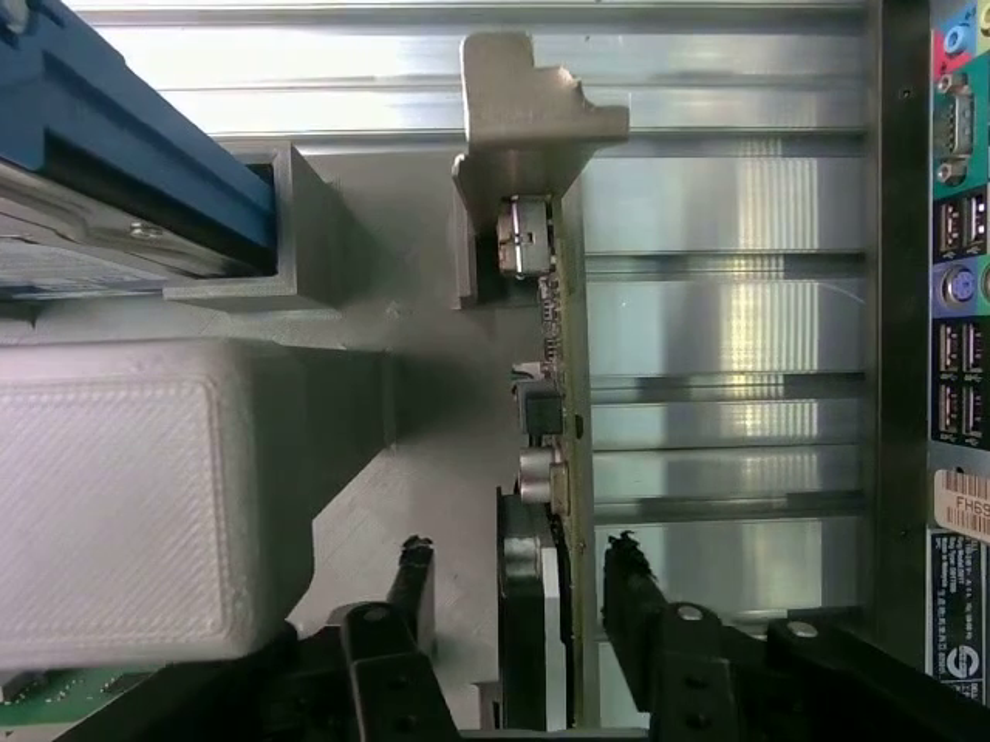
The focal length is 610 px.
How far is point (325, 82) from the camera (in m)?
0.193
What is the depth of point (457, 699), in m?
0.196
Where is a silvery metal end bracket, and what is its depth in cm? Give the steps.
Position in the image: (534, 127)
Edges: (465, 130), (624, 140)
Size in the image = √((624 − 465)² + (140 − 130)²) = 159 px
Actual size ≈ 1.9 cm
Distance = focal length × actual size / size in the image = 610 × 1.9 / 159 = 7.3 cm
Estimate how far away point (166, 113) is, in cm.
10.1
